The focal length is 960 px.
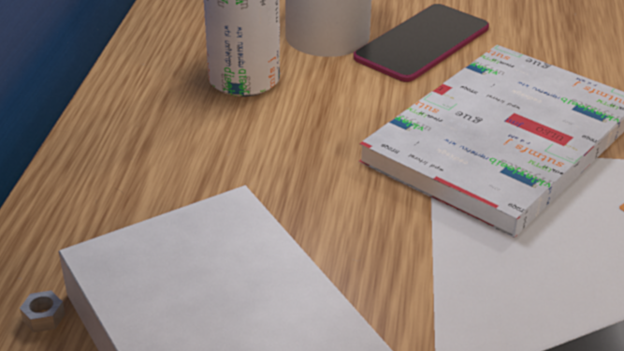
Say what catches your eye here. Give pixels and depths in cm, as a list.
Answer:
- nut [41,304]: 68.0 cm
- phone [421,42]: 98.4 cm
- book [501,137]: 82.9 cm

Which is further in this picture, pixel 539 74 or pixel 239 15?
pixel 539 74

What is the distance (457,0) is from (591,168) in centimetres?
32.4

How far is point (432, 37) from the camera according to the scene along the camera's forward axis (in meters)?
0.992

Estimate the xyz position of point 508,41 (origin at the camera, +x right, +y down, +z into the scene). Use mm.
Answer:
(205, -140, 1004)

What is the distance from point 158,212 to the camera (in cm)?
77.3

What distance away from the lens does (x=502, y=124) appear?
0.845m

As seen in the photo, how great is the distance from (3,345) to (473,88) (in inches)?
18.77

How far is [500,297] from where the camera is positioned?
701 mm

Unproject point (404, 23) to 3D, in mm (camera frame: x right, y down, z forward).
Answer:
(98, -161, 1015)

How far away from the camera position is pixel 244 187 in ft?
2.394

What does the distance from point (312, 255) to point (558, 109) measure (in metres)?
0.283

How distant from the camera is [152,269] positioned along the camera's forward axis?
25.82 inches

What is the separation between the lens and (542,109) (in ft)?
2.835

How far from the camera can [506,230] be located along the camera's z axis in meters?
0.758

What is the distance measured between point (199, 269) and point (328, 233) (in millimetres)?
135
